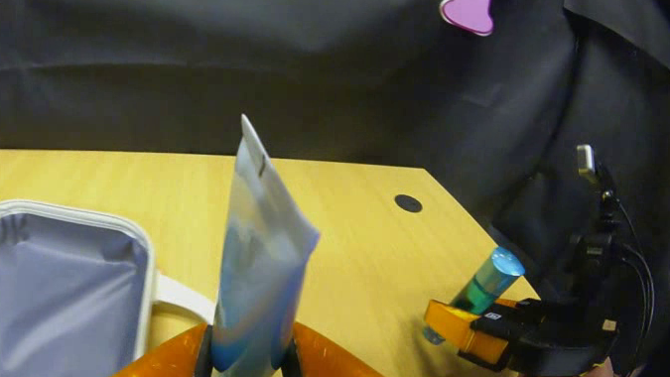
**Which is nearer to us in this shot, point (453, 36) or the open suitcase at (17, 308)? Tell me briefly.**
The open suitcase at (17, 308) is closer.

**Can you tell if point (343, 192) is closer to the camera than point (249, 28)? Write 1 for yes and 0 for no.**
0

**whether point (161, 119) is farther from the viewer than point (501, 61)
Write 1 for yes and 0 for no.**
0

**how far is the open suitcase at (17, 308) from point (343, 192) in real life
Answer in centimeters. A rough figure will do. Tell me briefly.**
About 47 centimetres, straight-line.

